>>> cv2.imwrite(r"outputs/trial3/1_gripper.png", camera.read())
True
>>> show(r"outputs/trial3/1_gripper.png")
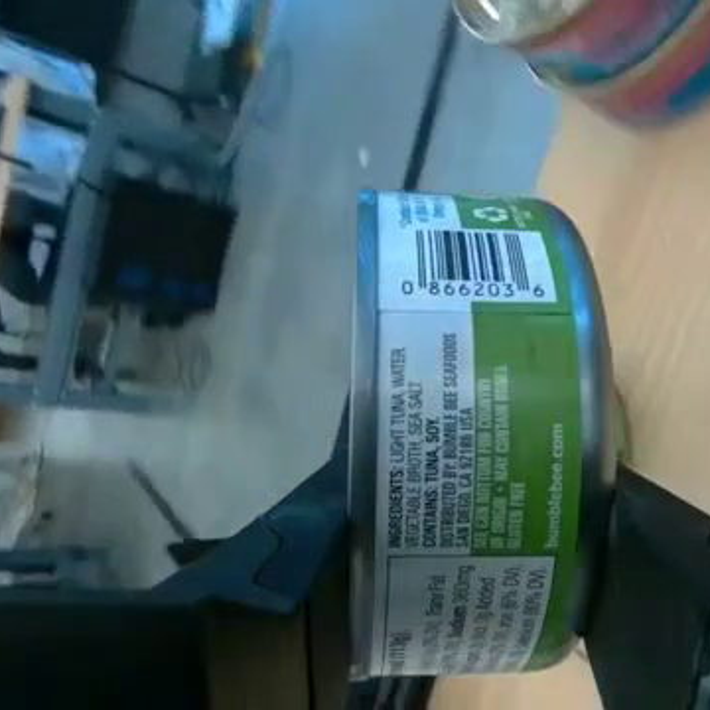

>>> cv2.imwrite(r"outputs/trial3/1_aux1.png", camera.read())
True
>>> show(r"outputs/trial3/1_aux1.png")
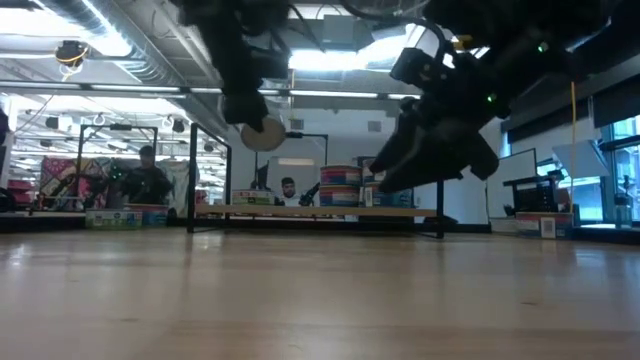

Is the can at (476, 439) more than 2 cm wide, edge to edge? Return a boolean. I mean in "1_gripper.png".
true
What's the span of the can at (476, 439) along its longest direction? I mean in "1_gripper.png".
6.9 cm
